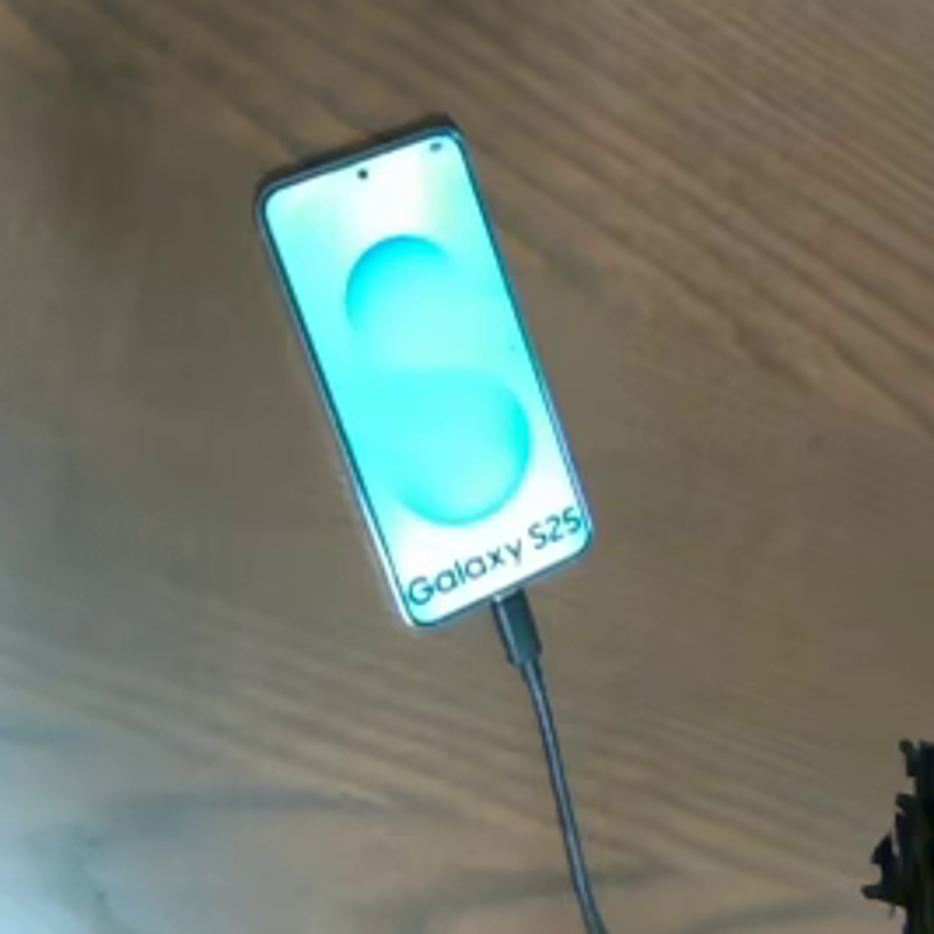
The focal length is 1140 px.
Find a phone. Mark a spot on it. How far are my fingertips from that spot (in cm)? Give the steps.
Where the fingertips would meet: at (386, 807), depth ≈ 9.5 cm
Phone: at (376, 222), depth ≈ 34.8 cm
Forward = object depth - fingertip depth = 34.8 - 9.5 = 25.3 cm
Right of the fingertips ≈ -0.6 cm
Down from the fingertips ≈ -9.0 cm
Total distance = sqrt(forward^2 + right^2 + down^2) = sqrt(25.3^2 + (-0.6)^2 + (-9.0)^2) = 26.9 cm
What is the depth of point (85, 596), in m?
0.331
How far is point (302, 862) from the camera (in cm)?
35.7
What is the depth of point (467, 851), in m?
0.377
